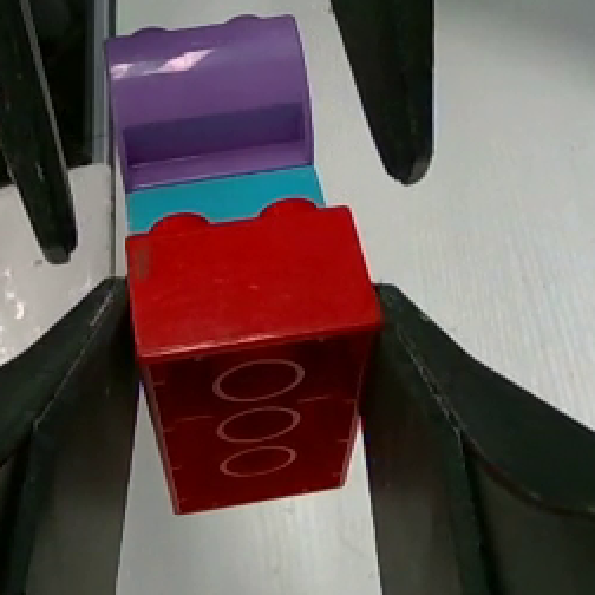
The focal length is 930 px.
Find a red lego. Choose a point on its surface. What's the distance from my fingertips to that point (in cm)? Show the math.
Where the fingertips would meet: at (249, 301), depth ≈ 14.9 cm
Red lego: at (253, 310), depth ≈ 12.0 cm
Ahead = object depth − fingertip depth = 12.0 − 14.9 = -2.9 cm
Right of the fingertips ≈ 0.1 cm
Down from the fingertips ≈ -0.3 cm
Distance = √(ahead² + right² + down²) = √((-2.9)² + 0.1² + (-0.3)²) = 2.9 cm
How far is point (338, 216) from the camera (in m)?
0.129
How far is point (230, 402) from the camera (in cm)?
13.3
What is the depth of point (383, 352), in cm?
11.6
